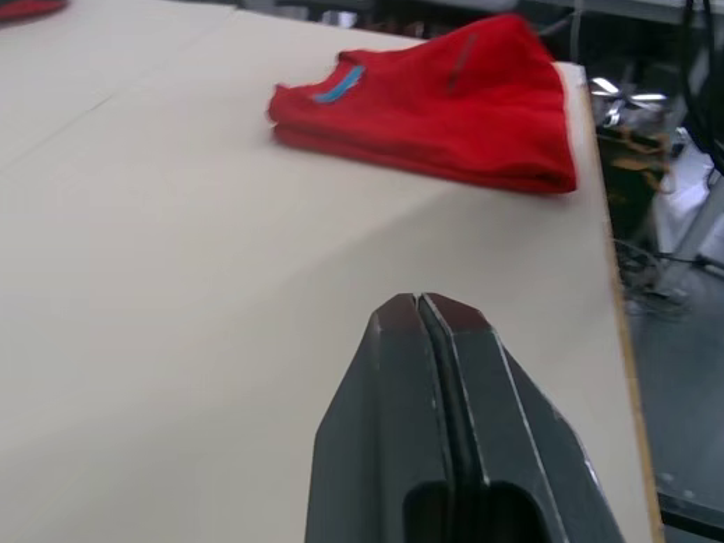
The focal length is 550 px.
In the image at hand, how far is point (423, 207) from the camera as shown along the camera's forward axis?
0.345 meters

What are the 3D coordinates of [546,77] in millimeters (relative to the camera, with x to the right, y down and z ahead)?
(157, -165, 468)

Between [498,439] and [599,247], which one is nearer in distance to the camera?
[498,439]

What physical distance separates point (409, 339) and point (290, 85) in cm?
44.7

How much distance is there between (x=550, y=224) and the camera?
34.2cm

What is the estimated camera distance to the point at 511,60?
1.499ft

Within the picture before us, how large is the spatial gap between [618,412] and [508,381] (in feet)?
0.643

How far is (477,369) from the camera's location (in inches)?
2.75

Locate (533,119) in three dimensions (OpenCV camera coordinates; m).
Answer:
(0.131, -0.116, 0.421)

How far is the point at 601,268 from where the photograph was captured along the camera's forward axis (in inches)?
12.29

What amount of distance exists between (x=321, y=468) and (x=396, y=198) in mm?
293

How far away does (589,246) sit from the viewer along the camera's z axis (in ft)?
1.071

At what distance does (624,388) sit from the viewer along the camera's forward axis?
246mm

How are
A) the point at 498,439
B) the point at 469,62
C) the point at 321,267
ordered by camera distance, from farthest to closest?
the point at 469,62 > the point at 321,267 > the point at 498,439

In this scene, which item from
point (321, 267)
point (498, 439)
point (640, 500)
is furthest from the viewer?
point (321, 267)

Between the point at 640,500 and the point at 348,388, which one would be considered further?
the point at 640,500

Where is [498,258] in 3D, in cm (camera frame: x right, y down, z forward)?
(7.7, -0.7, 31.2)

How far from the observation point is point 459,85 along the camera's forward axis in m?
0.455

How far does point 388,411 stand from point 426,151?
1.101ft

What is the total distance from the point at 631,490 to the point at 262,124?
0.337 m

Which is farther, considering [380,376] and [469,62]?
[469,62]

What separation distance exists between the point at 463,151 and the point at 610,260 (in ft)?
0.412

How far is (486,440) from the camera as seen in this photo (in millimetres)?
61
